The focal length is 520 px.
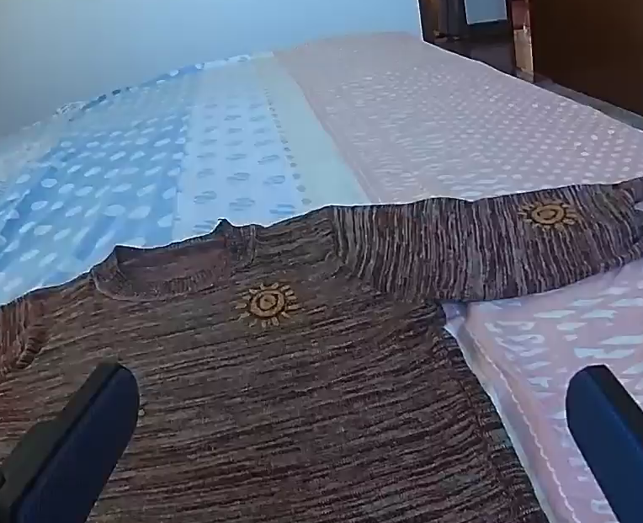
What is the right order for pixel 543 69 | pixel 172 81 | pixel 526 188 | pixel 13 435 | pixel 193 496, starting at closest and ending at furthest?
pixel 193 496 → pixel 13 435 → pixel 526 188 → pixel 172 81 → pixel 543 69

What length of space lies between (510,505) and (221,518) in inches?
6.36

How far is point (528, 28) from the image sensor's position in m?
4.015

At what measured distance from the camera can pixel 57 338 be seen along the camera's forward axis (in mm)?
444

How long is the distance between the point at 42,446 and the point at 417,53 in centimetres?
122.1

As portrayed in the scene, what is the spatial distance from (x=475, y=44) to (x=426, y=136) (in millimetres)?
3835

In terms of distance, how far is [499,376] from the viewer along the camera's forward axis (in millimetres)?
315

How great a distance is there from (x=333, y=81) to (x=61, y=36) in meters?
1.806

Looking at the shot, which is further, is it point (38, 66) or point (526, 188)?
point (38, 66)

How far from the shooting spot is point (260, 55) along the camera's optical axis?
58.20 inches

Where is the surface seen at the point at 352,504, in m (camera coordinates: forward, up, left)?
(0.267, -0.137, -0.016)

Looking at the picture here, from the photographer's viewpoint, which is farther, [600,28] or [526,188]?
[600,28]

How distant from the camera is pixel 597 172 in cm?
50.7

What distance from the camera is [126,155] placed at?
88.2cm

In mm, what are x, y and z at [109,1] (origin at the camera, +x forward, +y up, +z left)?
(2067, 1198, 1022)

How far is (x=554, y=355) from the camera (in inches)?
12.64

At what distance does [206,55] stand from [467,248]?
7.224 ft

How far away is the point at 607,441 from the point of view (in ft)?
0.276

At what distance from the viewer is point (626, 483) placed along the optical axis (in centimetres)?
7.4

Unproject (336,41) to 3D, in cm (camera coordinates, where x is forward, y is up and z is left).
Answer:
(142.5, 64.5, -3.9)

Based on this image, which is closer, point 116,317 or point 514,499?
point 514,499

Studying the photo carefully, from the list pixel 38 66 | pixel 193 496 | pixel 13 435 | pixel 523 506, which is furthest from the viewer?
pixel 38 66

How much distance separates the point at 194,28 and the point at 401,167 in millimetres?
2005
